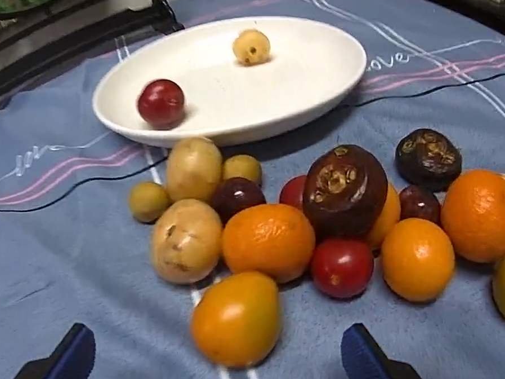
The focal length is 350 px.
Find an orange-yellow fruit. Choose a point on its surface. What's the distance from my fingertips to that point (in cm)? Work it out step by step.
Where the fingertips would meet: at (215, 321), depth ≈ 13.1 cm
Orange-yellow fruit: at (236, 318), depth ≈ 13.2 cm
Forward = object depth - fingertip depth = 13.2 - 13.1 = 0.1 cm
Right of the fingertips ≈ 0.8 cm
Down from the fingertips ≈ -0.1 cm
Distance = sqrt(forward^2 + right^2 + down^2) = sqrt(0.1^2 + 0.8^2 + (-0.1)^2) = 0.8 cm
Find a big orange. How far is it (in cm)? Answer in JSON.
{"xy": [482, 215], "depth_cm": 12.2}
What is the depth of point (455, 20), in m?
0.355
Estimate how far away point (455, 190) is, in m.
0.137
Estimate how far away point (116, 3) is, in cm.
92.3
